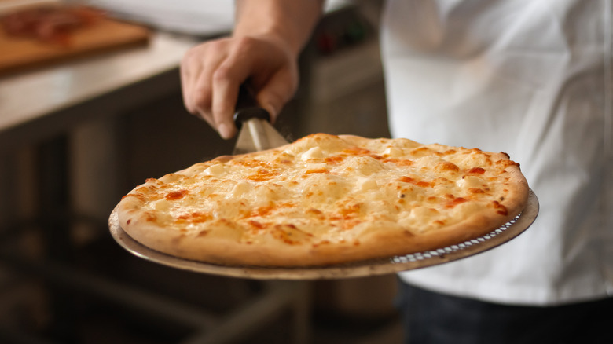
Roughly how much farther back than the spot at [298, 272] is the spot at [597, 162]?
Roughly 0.394 m
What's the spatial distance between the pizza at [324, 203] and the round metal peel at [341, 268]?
Roughly 0.081 m
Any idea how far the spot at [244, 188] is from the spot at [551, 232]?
Roughly 0.478 m
